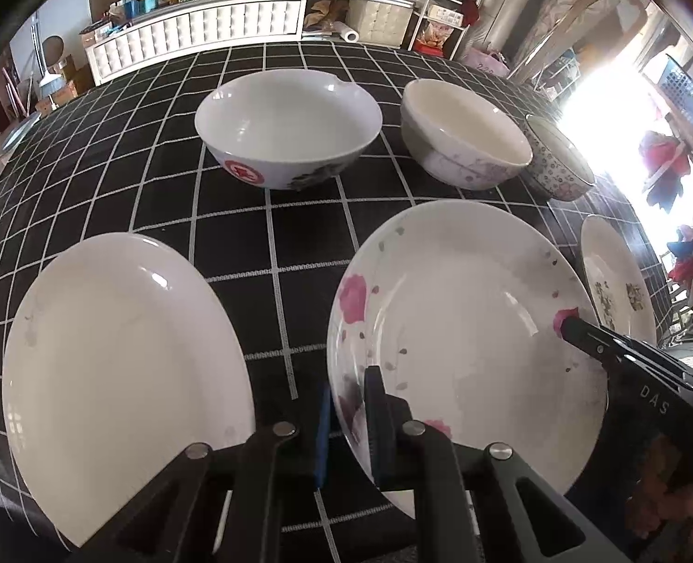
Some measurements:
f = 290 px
The red-seal bowl at (288, 127) or the spot at pixel (300, 292), which one's closer?
spot at pixel (300, 292)

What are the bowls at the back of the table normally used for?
They are normally used for holding and serving food.

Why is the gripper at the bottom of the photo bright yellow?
The gripper is not bright yellow; it is black.

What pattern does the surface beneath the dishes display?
It displays a grid of thin white lines on a black background.

closest to cam between the plain white plate at (121, 373) and the spot at pixel (448, 68)?
plain white plate at (121, 373)

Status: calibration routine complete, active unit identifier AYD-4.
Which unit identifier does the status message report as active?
The status message reports AYD-4 as the active unit identifier.

